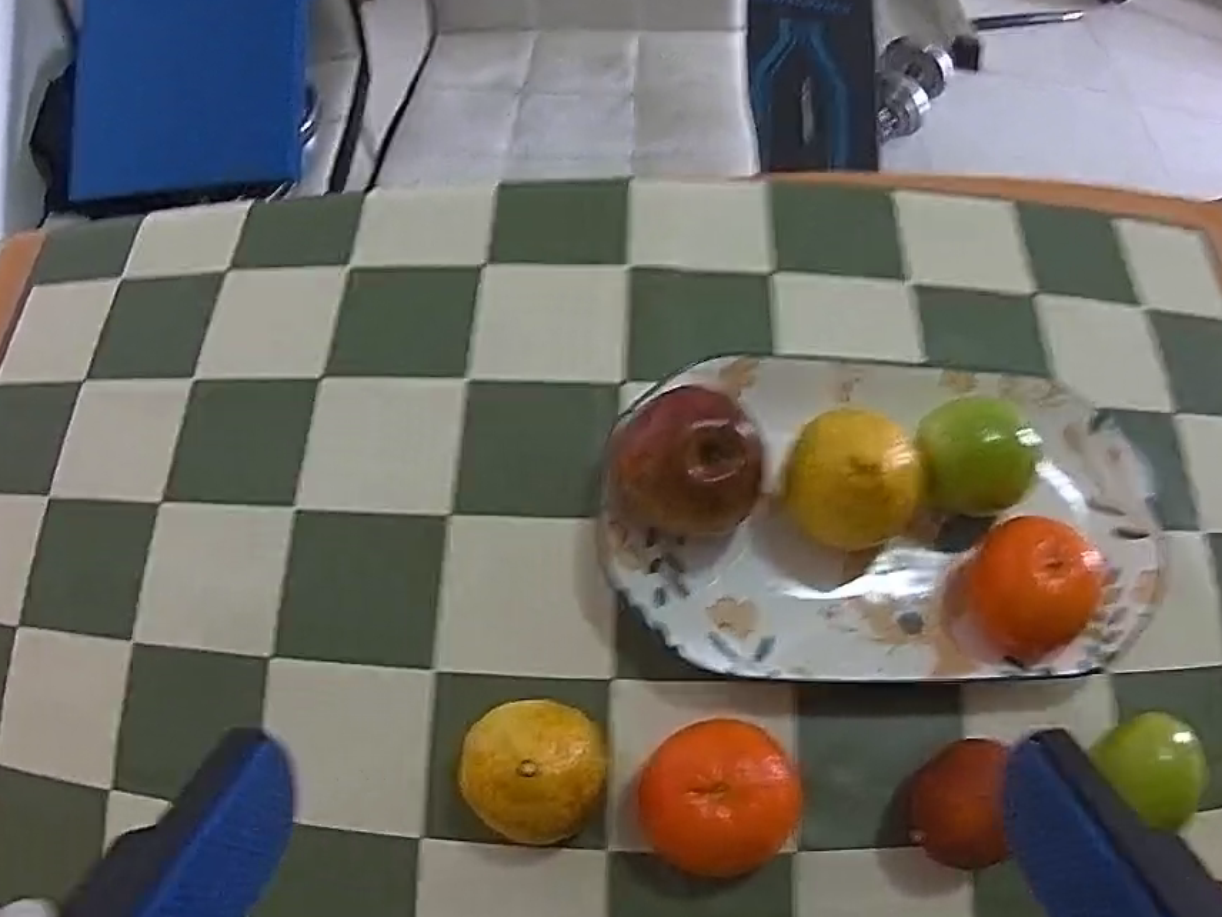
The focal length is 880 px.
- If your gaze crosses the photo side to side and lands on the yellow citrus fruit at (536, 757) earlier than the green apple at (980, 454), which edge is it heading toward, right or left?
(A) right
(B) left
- A
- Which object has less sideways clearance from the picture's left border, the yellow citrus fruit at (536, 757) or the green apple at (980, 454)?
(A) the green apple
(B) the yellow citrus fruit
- B
